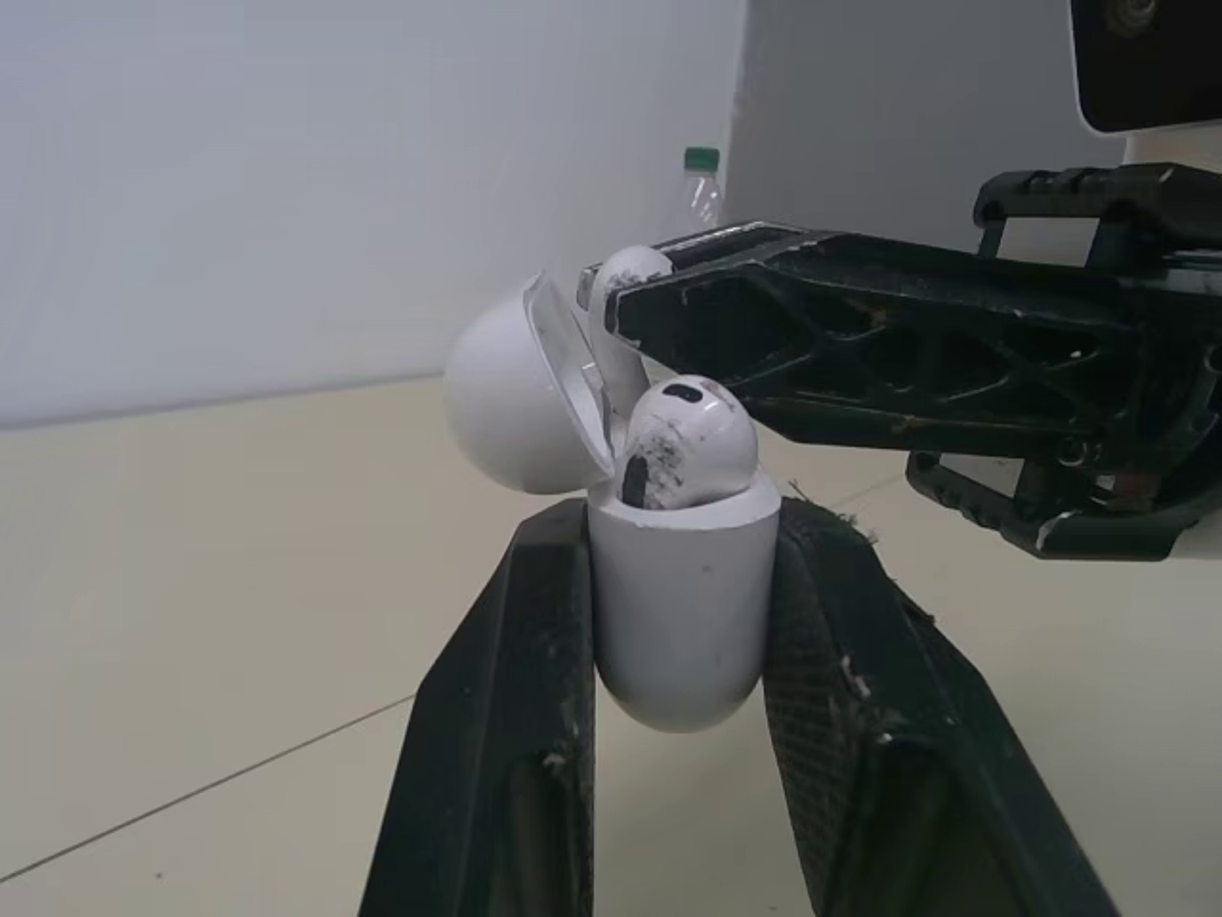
estimated width of the seated earbud at 690,453 = 0.5 inches
the seated earbud at 690,453 distance to camera = 3.0 inches
